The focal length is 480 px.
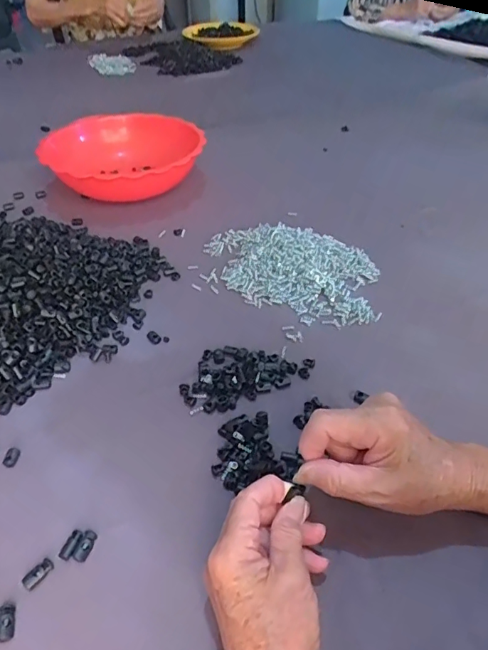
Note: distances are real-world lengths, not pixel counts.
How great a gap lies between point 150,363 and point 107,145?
1.479ft

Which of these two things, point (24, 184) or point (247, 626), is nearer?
point (247, 626)

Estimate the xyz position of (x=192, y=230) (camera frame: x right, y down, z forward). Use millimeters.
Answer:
(-74, -135, 682)

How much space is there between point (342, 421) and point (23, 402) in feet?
1.011

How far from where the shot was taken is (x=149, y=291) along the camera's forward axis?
0.570 meters

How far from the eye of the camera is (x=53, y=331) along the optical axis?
494mm

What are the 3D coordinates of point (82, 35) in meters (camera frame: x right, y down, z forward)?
(-0.524, -0.943, 1.548)

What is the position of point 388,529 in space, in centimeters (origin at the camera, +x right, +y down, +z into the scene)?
(11.1, 15.7, 36.4)

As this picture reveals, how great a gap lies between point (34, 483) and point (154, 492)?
0.101 m

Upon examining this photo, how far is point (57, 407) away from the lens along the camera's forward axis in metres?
0.450

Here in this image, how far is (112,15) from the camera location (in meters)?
1.363

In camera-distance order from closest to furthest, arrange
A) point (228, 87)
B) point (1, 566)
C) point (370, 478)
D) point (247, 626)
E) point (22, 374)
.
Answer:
point (247, 626) < point (370, 478) < point (1, 566) < point (22, 374) < point (228, 87)

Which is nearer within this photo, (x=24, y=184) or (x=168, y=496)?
(x=168, y=496)

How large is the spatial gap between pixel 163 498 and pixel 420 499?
0.198m

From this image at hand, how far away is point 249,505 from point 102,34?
1665 mm

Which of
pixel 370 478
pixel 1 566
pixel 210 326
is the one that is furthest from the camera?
pixel 210 326

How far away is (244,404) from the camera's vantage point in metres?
0.444

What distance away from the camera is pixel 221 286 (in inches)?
22.79

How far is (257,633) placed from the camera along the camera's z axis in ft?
0.856

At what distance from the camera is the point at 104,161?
2.550 ft

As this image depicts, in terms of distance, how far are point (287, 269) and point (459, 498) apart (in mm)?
327

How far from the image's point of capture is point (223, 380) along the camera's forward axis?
46.0cm

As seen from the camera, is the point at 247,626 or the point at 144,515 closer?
the point at 247,626
